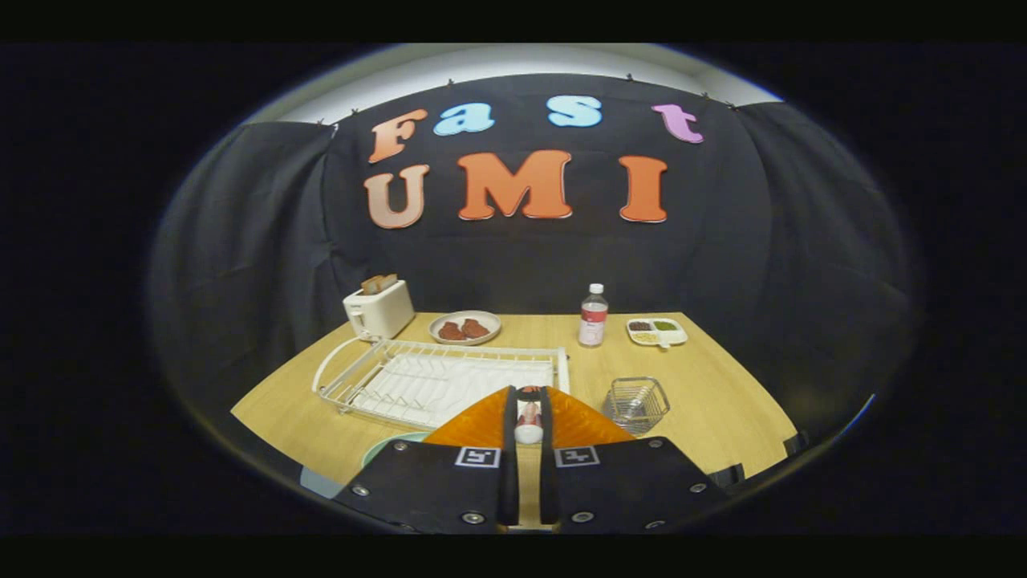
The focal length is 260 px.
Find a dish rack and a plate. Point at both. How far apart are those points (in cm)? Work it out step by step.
Dish rack: at (412, 382), depth ≈ 48.5 cm
Plate: at (490, 322), depth ≈ 75.8 cm
Offset in the image plane ≈ 18.2 cm
Depth offset = 75.8 - 48.5 = 27.3 cm
Distance = sqrt(offset in the image plane^2 + depth offset^2) = sqrt(18.2^2 + 27.3^2) = 32.8 cm
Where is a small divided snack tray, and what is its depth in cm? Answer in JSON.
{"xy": [651, 330], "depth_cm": 64.4}
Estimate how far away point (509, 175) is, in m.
0.711
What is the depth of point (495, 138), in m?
0.663
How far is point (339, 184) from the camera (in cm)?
77.8
